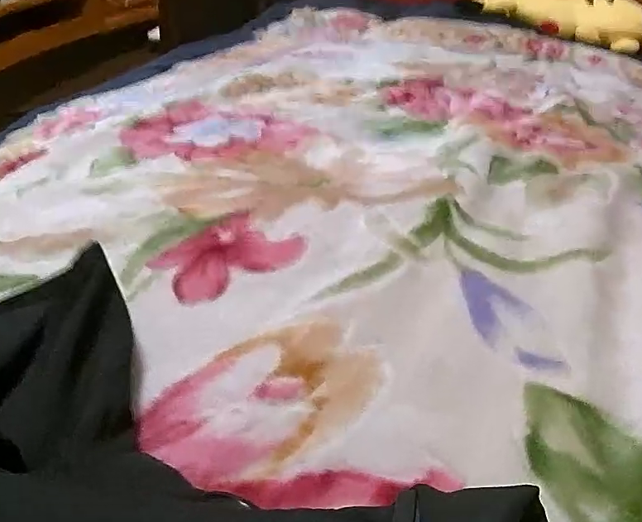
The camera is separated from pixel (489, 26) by 125.6 centimetres.
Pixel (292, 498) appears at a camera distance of 19.5 centimetres.
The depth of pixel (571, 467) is 20.0 centimetres.
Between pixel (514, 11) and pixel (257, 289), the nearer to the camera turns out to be pixel (257, 289).
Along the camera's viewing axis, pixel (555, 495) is 18.8 centimetres out.
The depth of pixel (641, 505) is 17.9 centimetres.
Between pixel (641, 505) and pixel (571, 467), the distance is 3.8 centimetres.
